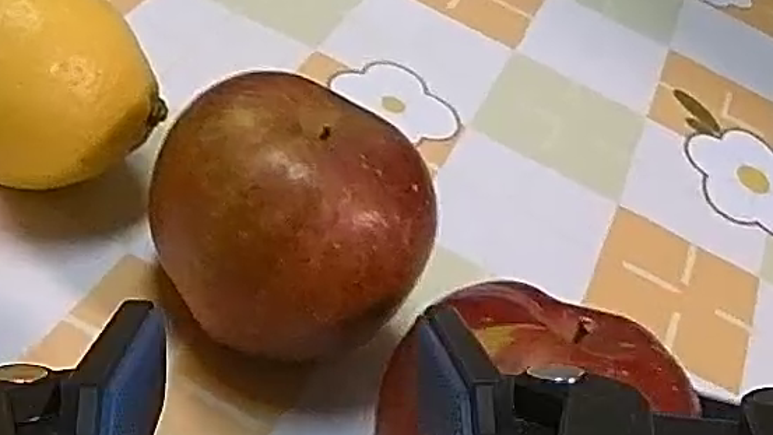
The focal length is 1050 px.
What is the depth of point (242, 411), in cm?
23.6
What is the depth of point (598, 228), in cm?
31.7
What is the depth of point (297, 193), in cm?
21.7
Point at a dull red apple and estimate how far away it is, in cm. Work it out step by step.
Pixel: (291, 213)
Endpoints: (154, 169), (422, 274)
Size in pixels = √((422 - 154)² + (274 - 169)²) = 288 px
Physical size ≈ 6.4 cm
Distance from the camera = focal length · physical size / size in pixels = 1050 · 6.4 / 288 = 23.3 cm
